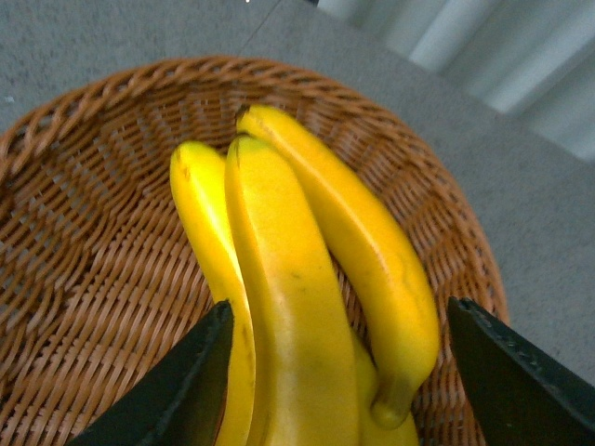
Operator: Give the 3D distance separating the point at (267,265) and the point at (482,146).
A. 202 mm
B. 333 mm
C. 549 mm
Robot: B
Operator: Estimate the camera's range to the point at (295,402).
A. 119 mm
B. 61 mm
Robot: A
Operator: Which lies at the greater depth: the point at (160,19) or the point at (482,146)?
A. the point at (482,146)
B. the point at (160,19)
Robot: A
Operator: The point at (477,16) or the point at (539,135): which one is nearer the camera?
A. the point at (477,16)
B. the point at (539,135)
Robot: A
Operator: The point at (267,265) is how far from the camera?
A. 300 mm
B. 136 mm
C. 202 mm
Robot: B
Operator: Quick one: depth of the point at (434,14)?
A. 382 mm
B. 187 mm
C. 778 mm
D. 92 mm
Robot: A
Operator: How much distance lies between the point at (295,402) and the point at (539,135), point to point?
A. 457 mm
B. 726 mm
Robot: A
